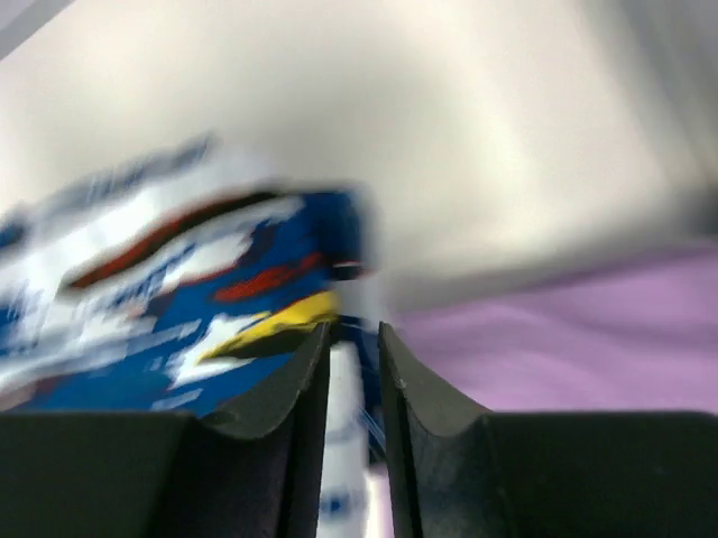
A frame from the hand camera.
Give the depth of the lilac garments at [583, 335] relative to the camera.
11.5in.

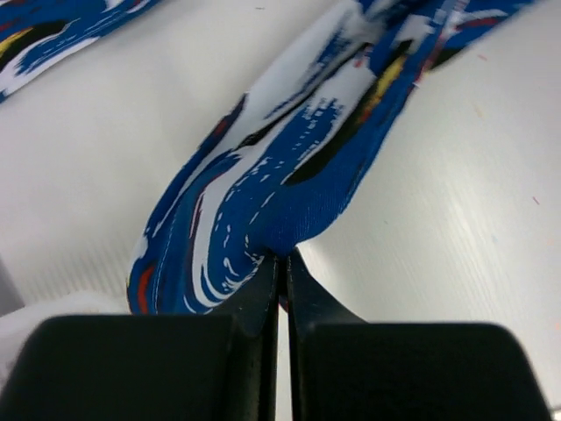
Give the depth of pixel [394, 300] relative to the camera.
13.4in.

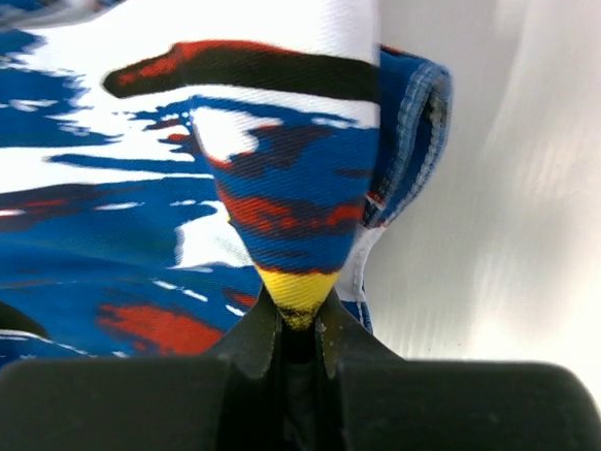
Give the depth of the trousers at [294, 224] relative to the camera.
3.9in.

